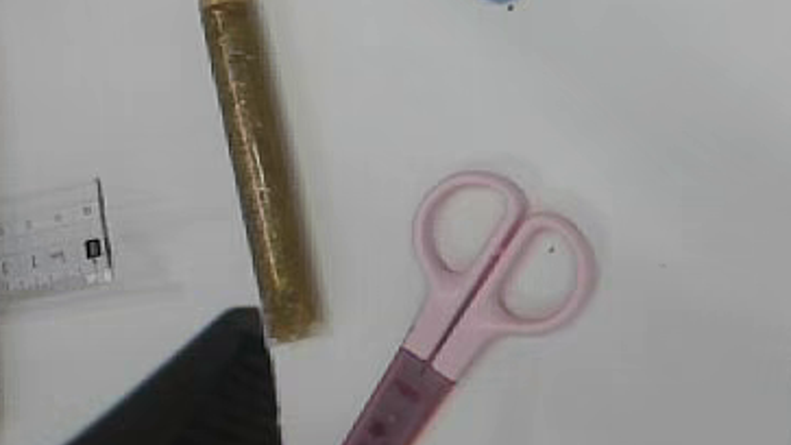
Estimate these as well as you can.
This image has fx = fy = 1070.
1. Depth reading at the pink scissors?
A) 105 centimetres
B) 45 centimetres
C) 69 centimetres
D) 30 centimetres
D
2. For the next grasp on the ruler, shift left or shift right?
A) left
B) right
A
3. What advance is still needed to bring the fingertips level with the ruler?
A) 16 centimetres
B) 29 centimetres
A
